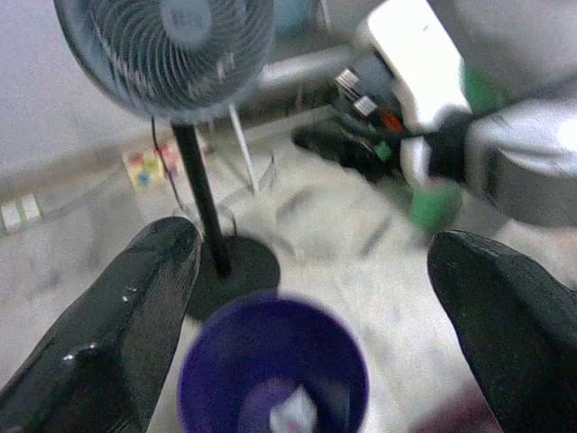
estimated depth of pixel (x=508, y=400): 7.1 centimetres
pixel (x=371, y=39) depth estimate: 19.9 centimetres
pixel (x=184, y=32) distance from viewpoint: 43.2 centimetres
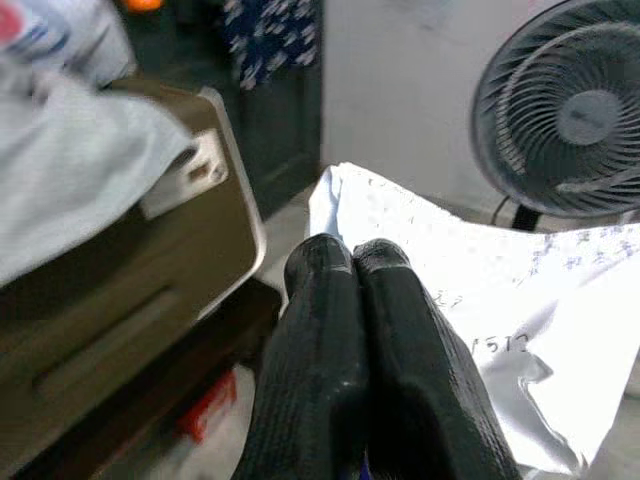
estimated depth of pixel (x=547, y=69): 47.0 centimetres
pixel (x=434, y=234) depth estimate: 13.9 centimetres
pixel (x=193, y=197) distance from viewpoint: 35.6 centimetres
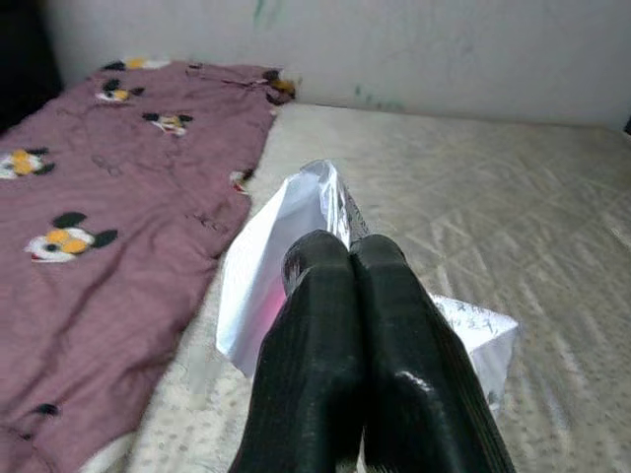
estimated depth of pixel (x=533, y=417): 47.2 centimetres
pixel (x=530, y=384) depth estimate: 50.7 centimetres
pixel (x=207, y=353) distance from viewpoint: 51.7 centimetres
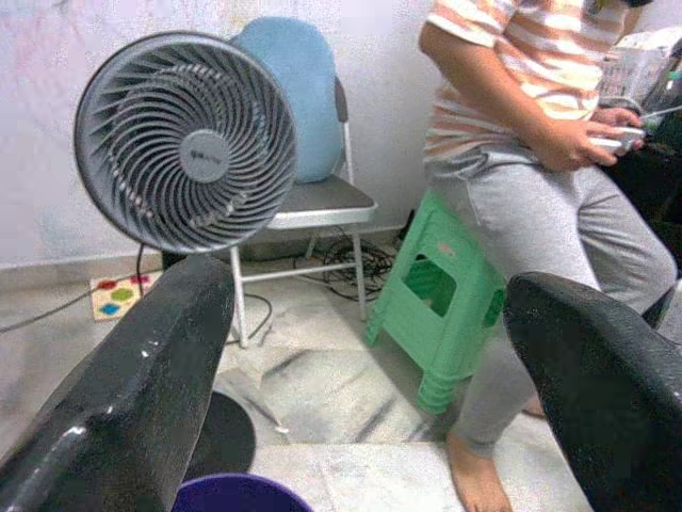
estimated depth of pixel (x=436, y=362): 103.5 centimetres
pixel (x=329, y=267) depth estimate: 129.6 centimetres
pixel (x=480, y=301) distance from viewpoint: 96.0 centimetres
